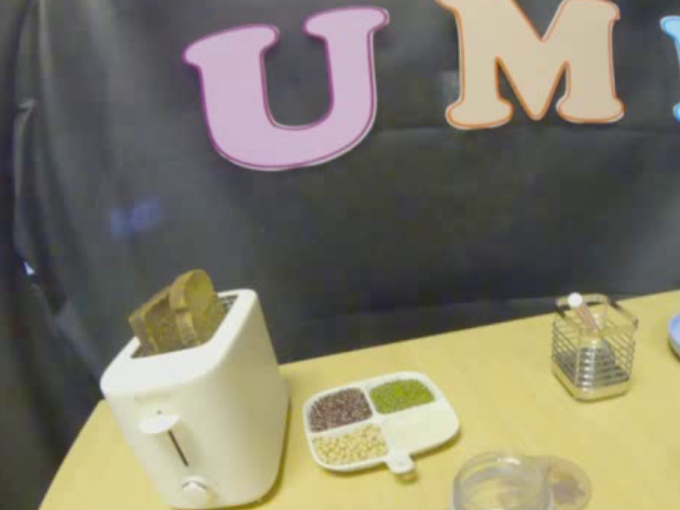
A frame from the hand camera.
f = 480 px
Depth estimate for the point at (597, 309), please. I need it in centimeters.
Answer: Around 50.0 centimeters.
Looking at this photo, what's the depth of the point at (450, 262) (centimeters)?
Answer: Roughly 78.5 centimeters.
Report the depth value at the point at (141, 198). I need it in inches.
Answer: Its depth is about 29.2 inches.
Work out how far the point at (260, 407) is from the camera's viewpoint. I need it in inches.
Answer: That's 17.1 inches.
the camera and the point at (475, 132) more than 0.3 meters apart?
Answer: Yes
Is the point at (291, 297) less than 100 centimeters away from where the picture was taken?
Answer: Yes
